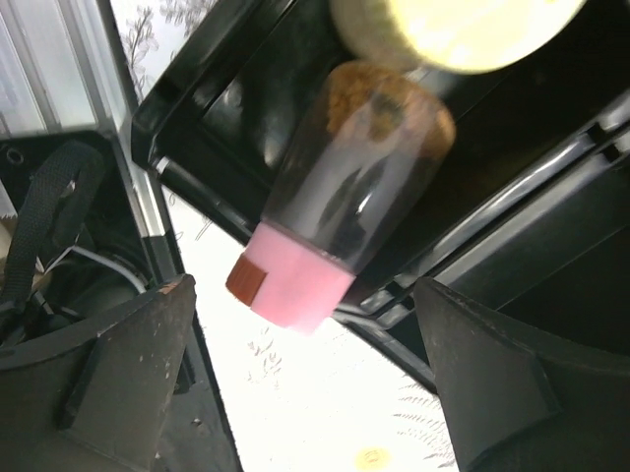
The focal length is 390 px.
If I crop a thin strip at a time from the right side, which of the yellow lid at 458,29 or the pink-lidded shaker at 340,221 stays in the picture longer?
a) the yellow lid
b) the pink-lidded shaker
b)
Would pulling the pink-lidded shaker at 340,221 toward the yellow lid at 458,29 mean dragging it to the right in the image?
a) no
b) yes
b)
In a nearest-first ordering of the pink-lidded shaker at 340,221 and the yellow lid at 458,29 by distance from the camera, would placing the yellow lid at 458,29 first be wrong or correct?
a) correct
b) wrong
a)
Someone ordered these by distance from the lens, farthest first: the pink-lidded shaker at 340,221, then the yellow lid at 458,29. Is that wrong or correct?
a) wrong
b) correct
b)
